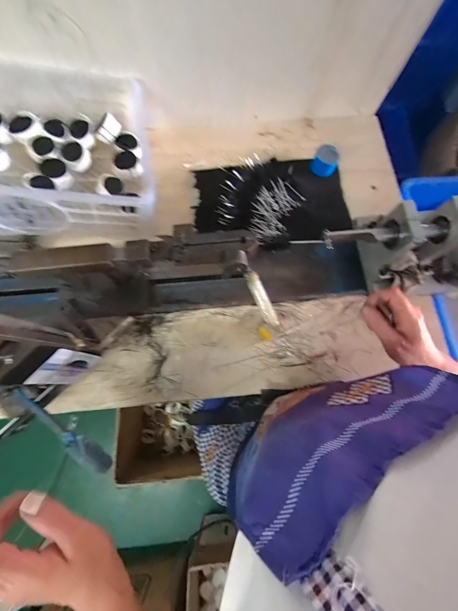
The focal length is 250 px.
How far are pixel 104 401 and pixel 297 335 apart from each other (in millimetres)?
362

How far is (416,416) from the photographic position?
0.22 metres

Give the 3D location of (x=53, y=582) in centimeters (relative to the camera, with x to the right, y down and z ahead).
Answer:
(-14.7, 23.1, 21.0)

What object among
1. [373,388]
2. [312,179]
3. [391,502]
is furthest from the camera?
[312,179]

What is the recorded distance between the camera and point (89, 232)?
1.555 feet

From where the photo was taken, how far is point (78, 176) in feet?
1.68

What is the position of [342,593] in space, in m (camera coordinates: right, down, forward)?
(0.061, 0.153, 0.134)

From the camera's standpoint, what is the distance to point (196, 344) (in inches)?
18.29

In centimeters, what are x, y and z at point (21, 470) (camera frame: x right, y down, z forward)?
(-99.3, 79.1, 120.4)

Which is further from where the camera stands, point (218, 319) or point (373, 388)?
point (218, 319)

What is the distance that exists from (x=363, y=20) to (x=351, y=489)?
67.0cm

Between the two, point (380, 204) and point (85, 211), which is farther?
point (380, 204)

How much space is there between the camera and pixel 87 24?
40.1 centimetres

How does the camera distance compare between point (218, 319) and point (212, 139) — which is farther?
point (212, 139)

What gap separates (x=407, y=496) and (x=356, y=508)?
1.35 inches

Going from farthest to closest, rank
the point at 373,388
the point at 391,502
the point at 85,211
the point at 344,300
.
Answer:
the point at 344,300 → the point at 85,211 → the point at 373,388 → the point at 391,502

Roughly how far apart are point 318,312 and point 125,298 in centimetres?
35.7

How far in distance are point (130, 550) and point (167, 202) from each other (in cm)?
116.5

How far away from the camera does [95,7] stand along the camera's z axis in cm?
38.8

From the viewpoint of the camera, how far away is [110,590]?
0.23 metres

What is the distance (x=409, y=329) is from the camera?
30.9 cm

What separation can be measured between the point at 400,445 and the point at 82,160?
0.66m

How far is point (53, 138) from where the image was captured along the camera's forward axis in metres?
0.49
